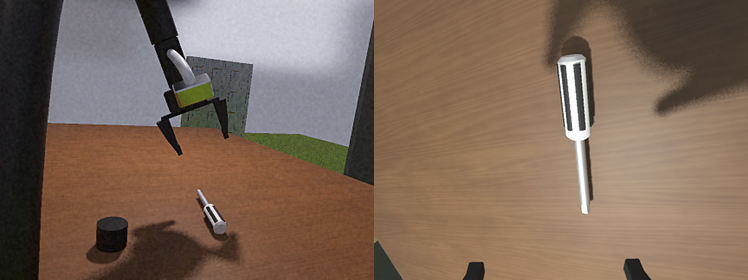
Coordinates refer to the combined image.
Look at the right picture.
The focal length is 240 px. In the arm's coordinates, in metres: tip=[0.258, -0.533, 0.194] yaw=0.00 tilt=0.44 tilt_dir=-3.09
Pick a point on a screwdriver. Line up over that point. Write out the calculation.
Screwdriver: pixel (577, 115)
Going straight down, the gripper lands at: (598, 160)
Error right in the image ≈ -0.018 m
Error up in the image ≈ 0.050 m
Image right, in the arm's axes = (cos(yaw), sin(yaw)) = (cos(0.00), sin(0.00)) = (1.000, 0.000)
Image up, in the arm's axes = (-sin(yaw), cos(yaw)) = (0.000, 1.000)
Move = error right × image right + error up × image up = -0.018 × (1.000, 0.000) + 0.050 × (0.000, 1.000) = (-0.018, 0.050) m
Goal = tip + move = (0.258, -0.533) + (-0.018, 0.050) = (0.240, -0.483) m
Distance to move = √((-0.018)² + 0.050²) = 0.053 m
Lined up to begin with (within 0.02 m)? 0.053 ≥ 0.02, so no
